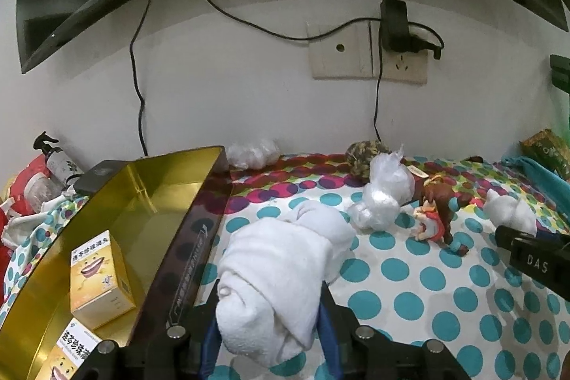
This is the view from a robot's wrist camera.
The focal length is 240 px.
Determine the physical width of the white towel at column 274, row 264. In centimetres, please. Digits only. 4.5
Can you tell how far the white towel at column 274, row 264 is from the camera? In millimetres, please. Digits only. 97
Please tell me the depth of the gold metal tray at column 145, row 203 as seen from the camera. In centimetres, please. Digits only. 30.3
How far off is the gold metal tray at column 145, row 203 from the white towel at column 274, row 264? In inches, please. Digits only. 10.7
